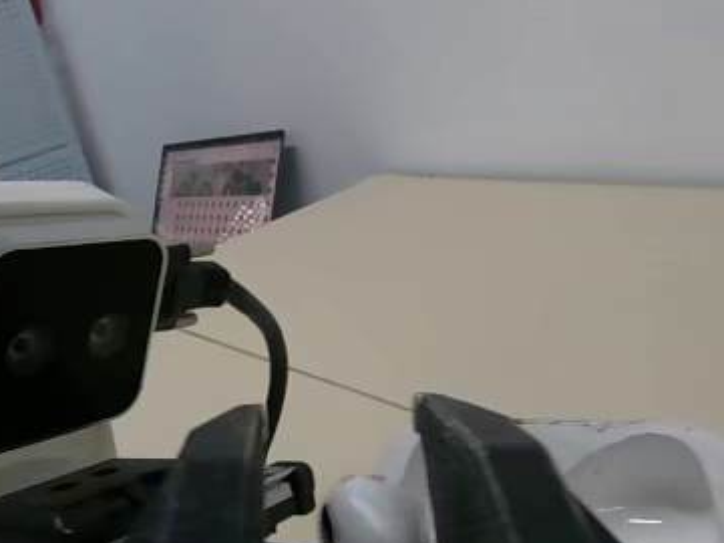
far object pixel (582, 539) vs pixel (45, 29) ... pixel (45, 29)
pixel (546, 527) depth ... 6.7 centimetres
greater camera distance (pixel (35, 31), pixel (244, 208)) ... pixel (35, 31)
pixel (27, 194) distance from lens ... 14.2 centimetres
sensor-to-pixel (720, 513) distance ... 8.6 centimetres
